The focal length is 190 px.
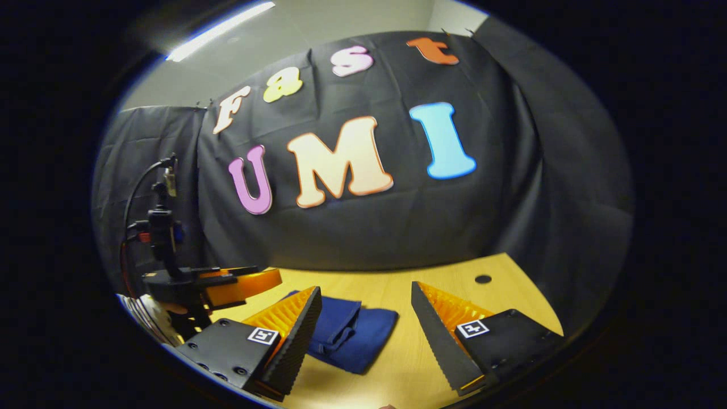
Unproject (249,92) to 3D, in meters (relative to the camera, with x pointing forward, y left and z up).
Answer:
(0.627, 0.626, 0.716)

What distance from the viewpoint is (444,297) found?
0.11 m

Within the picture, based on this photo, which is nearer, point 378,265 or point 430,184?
point 430,184

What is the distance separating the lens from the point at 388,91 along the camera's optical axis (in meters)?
0.53

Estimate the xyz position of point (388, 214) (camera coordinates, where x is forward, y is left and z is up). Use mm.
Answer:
(565, -75, -18)

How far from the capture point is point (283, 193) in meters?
0.64

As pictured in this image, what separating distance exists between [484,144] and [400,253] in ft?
1.66

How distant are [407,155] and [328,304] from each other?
1.795ft

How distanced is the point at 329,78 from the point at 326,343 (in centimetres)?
99.8

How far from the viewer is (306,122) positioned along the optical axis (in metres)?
0.60

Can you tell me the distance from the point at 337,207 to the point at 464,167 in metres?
0.44

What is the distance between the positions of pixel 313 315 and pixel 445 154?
56.6 centimetres

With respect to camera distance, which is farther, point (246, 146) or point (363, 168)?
point (246, 146)

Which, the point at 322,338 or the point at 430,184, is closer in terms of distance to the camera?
the point at 322,338

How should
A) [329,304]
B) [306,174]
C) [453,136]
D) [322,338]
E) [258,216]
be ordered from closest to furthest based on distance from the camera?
[322,338]
[329,304]
[453,136]
[306,174]
[258,216]

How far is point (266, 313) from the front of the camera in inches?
3.39

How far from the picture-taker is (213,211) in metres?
0.72

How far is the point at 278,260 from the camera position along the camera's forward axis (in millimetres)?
741

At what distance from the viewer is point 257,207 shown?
67.1 cm

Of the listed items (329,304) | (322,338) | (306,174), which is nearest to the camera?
(322,338)

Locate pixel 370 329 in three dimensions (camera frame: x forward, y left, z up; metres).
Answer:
(0.305, -0.012, -0.287)

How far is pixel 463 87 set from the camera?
0.46m

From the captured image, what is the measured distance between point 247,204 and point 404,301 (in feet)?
2.43
